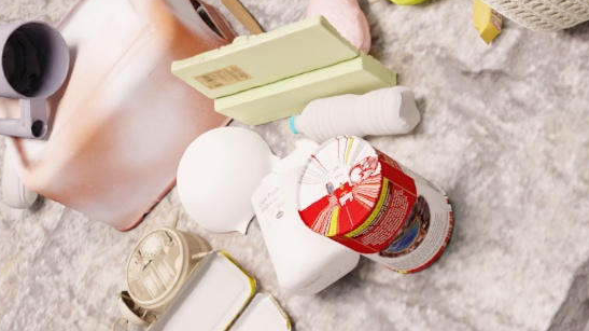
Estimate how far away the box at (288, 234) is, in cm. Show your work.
Endpoints: (279, 160), (326, 288)
True size ≈ 12.8 cm
Size in pixels = √((326 - 279)² + (288 - 160)²) = 136 px
Focal length ≈ 990 px
Depth = focal length · true size / size in pixels = 990 · 12.8 / 136 = 93.2 cm
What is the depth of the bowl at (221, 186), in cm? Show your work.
Endpoints: (227, 126), (227, 233)
True size ≈ 11.1 cm
Size in pixels = 233 - 126 = 107 px
Depth = focal length · true size / size in pixels = 990 · 11.1 / 107 = 102.7 cm
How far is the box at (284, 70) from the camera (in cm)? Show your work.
Endpoints: (173, 65), (396, 83)
True size ≈ 22.1 cm
Size in pixels = √((396 - 173)² + (83 - 65)²) = 224 px
Depth = focal length · true size / size in pixels = 990 · 22.1 / 224 = 97.7 cm
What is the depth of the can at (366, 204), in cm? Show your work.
Endpoints: (304, 166), (449, 239)
True size ≈ 13.9 cm
Size in pixels = √((449 - 304)² + (239 - 166)²) = 162 px
Depth = focal length · true size / size in pixels = 990 · 13.9 / 162 = 84.9 cm
